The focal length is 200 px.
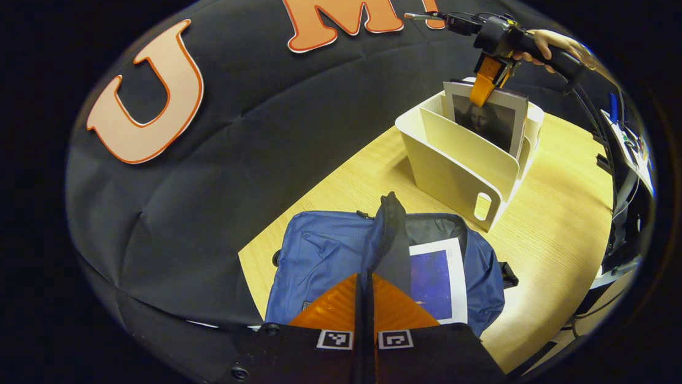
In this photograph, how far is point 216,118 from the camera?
0.303m

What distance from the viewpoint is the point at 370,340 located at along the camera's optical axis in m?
0.062

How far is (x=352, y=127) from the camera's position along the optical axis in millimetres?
542

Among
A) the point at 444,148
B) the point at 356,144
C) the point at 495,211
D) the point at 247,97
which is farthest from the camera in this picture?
the point at 356,144

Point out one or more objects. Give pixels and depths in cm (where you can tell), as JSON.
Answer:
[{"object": "blue schoolbag", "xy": [328, 255]}, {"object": "portrait-covered book", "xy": [487, 123], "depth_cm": 26.0}, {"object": "white bookshelf", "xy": [457, 162], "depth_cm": 25.9}, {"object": "blue-covered book", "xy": [438, 276]}]

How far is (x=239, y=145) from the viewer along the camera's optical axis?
0.377m

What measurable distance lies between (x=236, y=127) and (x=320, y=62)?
0.239 m

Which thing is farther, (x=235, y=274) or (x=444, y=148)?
(x=235, y=274)

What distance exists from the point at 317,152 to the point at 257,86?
0.878 feet

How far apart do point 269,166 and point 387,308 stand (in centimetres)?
45.1

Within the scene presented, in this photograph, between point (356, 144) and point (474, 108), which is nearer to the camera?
point (474, 108)

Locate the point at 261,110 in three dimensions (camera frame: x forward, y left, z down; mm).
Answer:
(354, 169, -191)

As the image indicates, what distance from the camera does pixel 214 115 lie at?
29.7cm

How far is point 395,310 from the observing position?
0.281 feet

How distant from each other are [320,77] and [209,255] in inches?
24.68

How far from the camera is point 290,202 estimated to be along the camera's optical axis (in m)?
0.594

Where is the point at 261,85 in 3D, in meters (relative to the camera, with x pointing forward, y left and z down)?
(0.314, 0.162, -0.241)

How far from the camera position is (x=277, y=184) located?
20.39 inches
